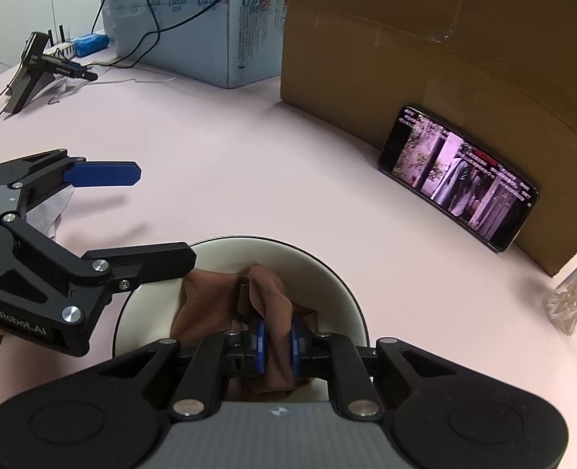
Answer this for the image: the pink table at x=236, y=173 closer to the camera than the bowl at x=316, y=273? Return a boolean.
false

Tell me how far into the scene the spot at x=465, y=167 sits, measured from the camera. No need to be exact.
25 cm from the camera.

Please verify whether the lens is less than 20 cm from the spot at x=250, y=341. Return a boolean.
true

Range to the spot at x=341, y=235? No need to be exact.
Roughly 25 cm from the viewpoint.

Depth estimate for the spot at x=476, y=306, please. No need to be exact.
Somewhere near 21 cm.

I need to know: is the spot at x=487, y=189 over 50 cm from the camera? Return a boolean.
false

